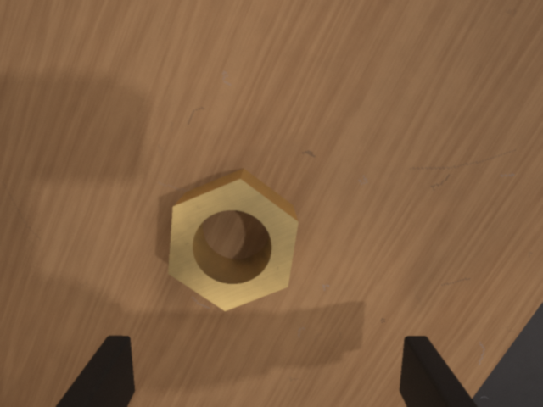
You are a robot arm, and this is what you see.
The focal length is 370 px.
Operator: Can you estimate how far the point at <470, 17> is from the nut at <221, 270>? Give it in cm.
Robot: 11.6 cm
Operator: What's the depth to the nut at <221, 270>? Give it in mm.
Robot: 126 mm
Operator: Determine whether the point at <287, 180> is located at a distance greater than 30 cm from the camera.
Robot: no
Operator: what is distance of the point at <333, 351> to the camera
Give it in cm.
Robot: 15.0 cm
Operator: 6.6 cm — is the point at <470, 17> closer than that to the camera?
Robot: no
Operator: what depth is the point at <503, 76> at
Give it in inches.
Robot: 4.9 in
